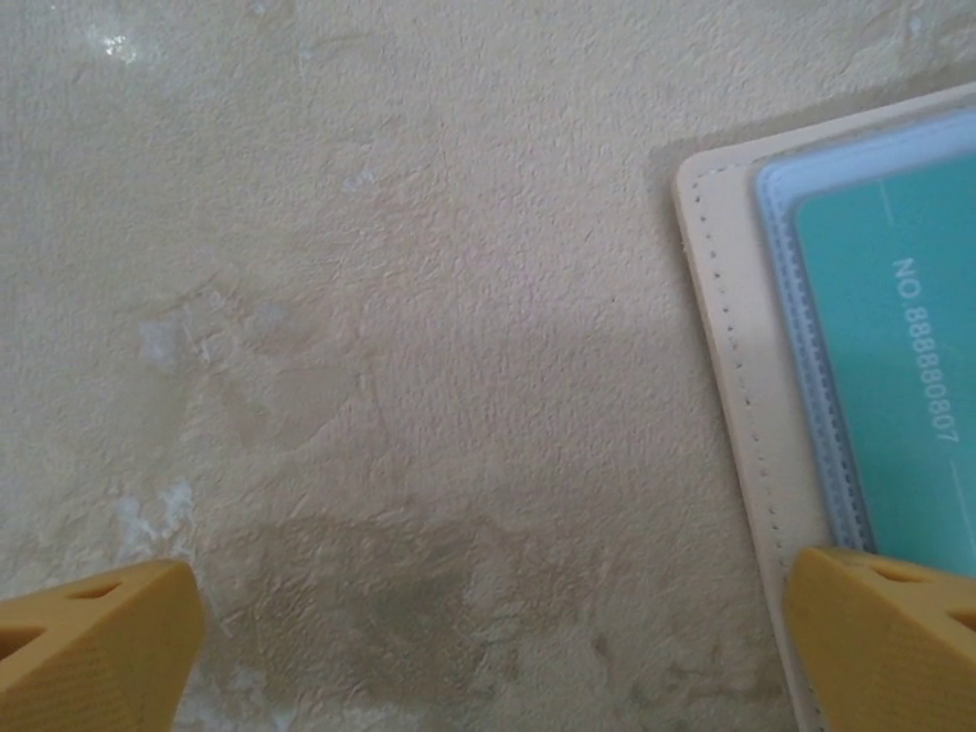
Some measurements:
fingertip-to-teal card displacement:
right by 2.4 inches; up by 1.9 inches; forward by 0.9 inches
